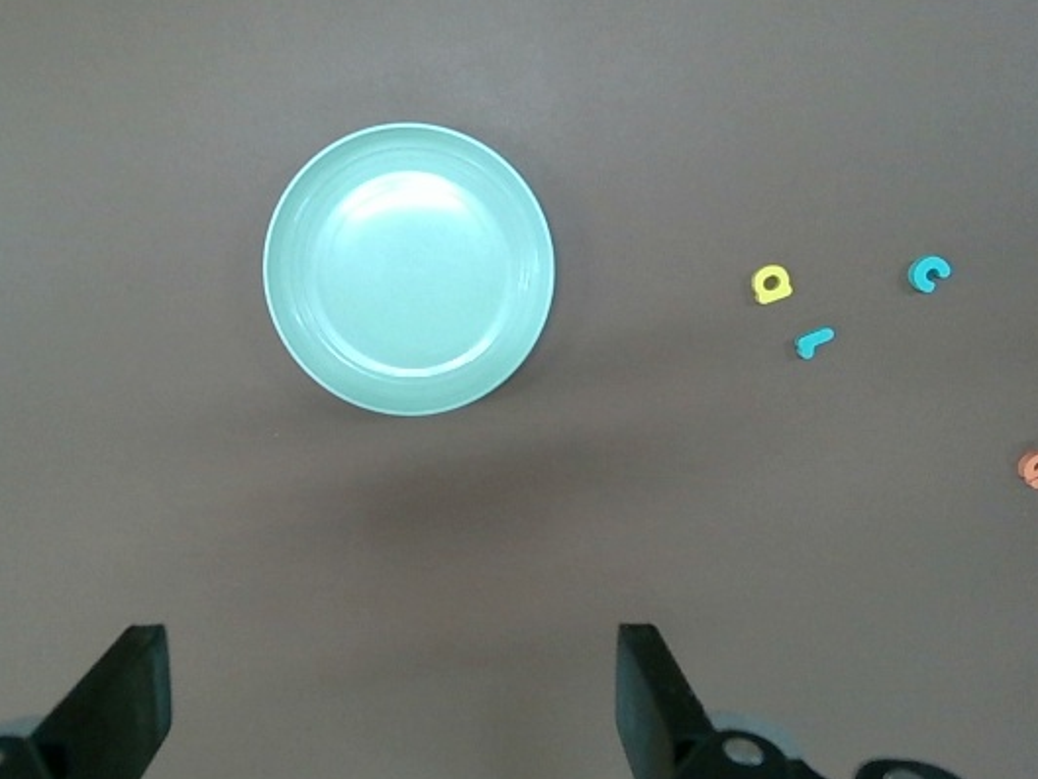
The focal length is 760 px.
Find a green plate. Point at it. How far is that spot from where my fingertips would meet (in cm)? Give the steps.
Where the fingertips would meet: pixel (396, 641), depth ≈ 16.4 cm
Green plate: pixel (409, 258), depth ≈ 53.4 cm
Ahead = object depth − fingertip depth = 53.4 − 16.4 = 37.0 cm
Right of the fingertips ≈ -1.4 cm
Down from the fingertips ≈ -12.9 cm
Distance = √(ahead² + right² + down²) = √(37.0² + (-1.4)² + (-12.9)²) = 39.2 cm
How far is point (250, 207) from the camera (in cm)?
53.7
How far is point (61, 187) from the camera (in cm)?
53.8
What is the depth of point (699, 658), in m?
0.58
